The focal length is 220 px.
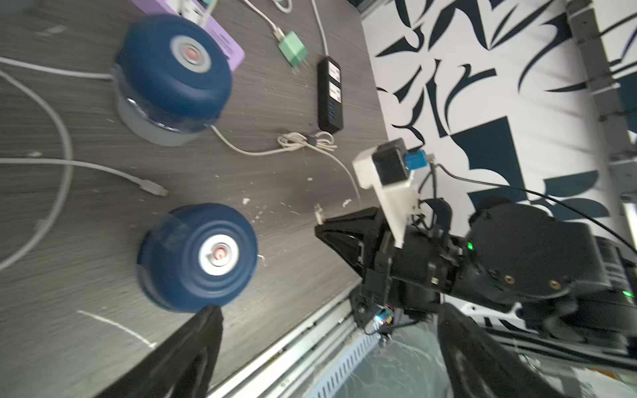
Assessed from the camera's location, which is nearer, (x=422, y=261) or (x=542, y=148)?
(x=422, y=261)

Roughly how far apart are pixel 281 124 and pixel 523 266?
0.366 metres

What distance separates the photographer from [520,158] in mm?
564

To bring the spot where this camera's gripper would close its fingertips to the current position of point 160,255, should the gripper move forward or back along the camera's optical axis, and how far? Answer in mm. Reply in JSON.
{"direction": "forward", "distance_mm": 66}

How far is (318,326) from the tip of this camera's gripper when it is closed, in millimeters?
322

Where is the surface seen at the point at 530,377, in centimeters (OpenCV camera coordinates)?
(5.5, 4.6, 5.9)

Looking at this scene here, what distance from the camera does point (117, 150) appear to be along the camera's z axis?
232mm

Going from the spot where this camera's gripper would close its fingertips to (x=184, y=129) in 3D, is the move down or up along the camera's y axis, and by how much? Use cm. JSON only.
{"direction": "up", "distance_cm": 10.8}

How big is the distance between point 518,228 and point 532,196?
0.568 meters

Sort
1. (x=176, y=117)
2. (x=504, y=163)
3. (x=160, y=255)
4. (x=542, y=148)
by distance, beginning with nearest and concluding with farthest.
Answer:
1. (x=160, y=255)
2. (x=176, y=117)
3. (x=542, y=148)
4. (x=504, y=163)

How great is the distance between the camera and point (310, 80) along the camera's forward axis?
1.594ft

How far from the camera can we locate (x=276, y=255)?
1.127 feet

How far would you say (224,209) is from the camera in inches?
7.51

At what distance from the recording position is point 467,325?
0.257 feet

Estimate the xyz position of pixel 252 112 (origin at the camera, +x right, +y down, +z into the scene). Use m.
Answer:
(-0.117, -0.120, 0.362)

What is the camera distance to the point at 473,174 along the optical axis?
63.3cm

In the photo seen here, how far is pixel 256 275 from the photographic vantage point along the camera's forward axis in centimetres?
31.6

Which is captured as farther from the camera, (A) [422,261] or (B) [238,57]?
(B) [238,57]

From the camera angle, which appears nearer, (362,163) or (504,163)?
(362,163)

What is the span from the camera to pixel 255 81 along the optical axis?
378 millimetres

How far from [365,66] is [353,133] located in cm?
26.7

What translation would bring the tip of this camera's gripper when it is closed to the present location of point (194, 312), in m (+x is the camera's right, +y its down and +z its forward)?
(-0.100, 0.037, 0.076)

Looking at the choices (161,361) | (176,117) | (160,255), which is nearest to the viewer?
(161,361)

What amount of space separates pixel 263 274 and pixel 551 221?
1.016 feet

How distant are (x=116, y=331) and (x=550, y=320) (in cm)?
37.7

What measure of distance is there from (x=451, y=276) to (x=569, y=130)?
56.3cm

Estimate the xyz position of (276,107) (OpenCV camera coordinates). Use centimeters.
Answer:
(-8.6, -14.2, 40.0)
